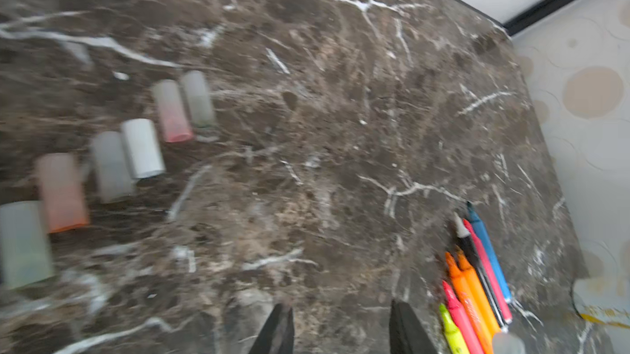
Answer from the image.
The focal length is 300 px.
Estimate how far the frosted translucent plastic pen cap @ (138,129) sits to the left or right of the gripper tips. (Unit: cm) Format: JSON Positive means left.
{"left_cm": 12.0}

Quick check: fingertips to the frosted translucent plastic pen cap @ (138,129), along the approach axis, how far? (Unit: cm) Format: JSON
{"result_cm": 10.0}

